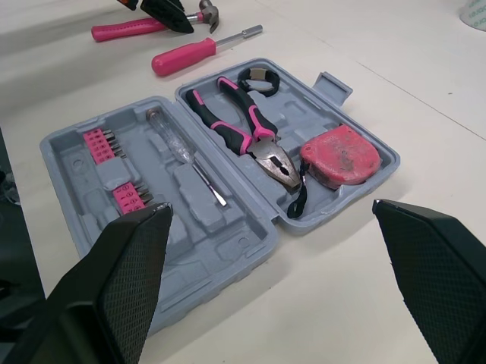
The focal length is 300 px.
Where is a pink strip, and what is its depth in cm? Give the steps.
Position in the image: (99, 145)
Endpoints: (90, 149), (107, 141)
Apparent size = √((107 - 90)² + (149 - 141)²) = 19 px
True size ≈ 1.6 cm
Distance from the camera = focal length × true size / apparent size = 300 × 1.6 / 19 = 25.3 cm
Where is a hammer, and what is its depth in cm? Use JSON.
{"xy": [102, 33], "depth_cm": 41.7}
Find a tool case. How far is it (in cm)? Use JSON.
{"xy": [218, 243], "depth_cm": 22.2}
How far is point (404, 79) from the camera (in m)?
0.37
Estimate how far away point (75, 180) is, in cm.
25.8
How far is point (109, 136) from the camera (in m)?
0.27
